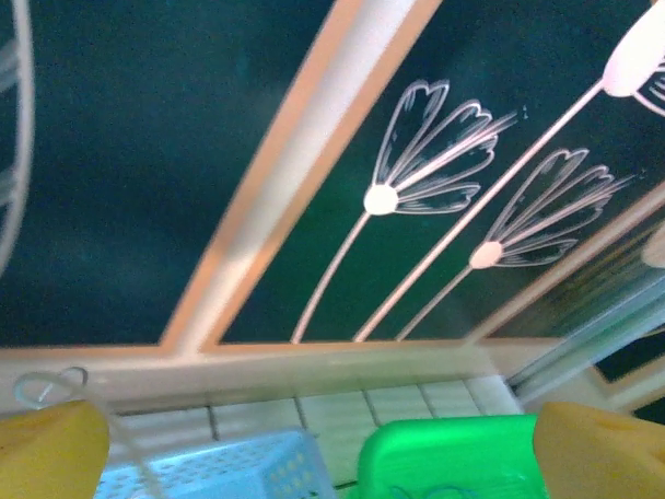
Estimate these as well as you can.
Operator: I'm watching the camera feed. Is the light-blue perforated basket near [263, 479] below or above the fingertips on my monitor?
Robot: below
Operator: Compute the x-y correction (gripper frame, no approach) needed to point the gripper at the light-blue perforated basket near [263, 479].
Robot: left 0.048 meters / down 0.274 meters
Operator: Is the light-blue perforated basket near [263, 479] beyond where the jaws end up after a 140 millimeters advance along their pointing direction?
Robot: yes
